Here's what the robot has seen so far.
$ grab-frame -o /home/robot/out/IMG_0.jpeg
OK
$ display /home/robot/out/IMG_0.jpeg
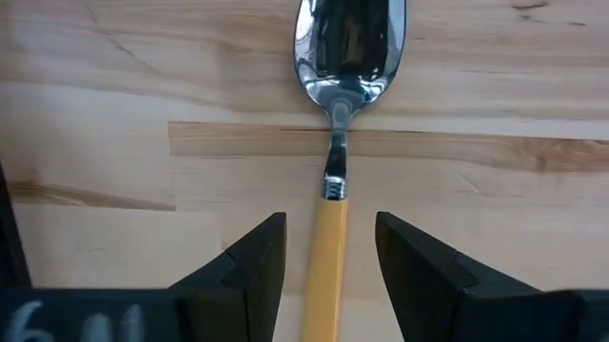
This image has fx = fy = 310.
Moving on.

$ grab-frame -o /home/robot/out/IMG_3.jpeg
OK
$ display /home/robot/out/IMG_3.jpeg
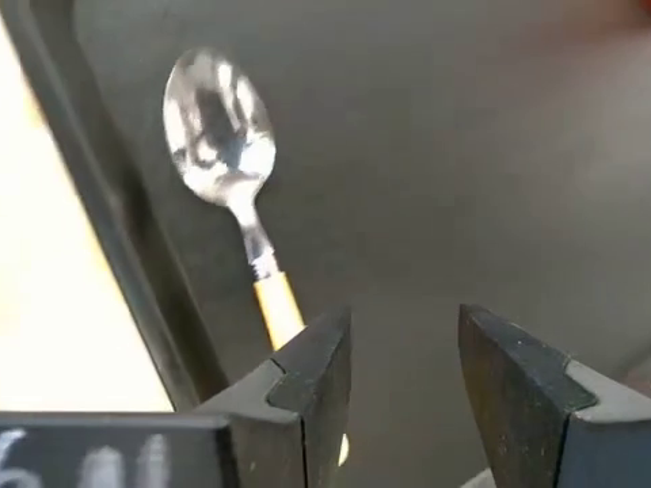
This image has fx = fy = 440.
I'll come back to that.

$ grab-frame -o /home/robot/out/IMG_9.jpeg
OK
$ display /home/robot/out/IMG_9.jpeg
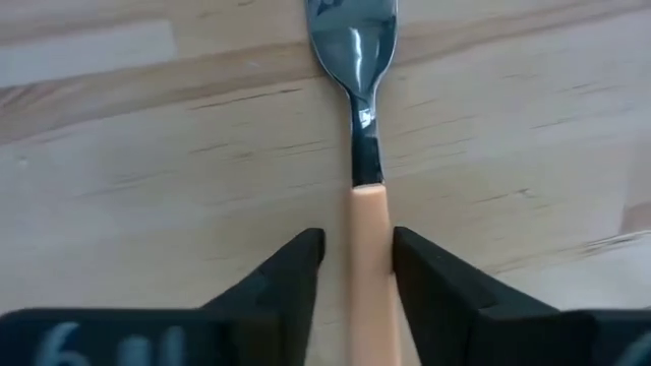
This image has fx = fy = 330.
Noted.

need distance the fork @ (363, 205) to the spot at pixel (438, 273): about 1.0in
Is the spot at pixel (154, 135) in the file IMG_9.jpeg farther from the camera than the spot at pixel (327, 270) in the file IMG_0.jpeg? no
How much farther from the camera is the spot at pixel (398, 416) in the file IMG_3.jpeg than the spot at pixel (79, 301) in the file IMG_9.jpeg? 5.0in
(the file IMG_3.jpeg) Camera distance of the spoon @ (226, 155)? about 7.7in
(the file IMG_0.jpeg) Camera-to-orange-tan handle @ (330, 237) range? about 5.6in
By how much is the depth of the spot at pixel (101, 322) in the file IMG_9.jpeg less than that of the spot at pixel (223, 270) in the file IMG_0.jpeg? 1.2in
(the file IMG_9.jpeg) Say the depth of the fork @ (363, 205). about 3.5in
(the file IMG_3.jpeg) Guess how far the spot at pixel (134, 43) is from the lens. about 7.7in
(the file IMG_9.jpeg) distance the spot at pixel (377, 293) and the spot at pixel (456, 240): about 1.1in
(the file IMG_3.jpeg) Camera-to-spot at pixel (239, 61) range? about 8.1in
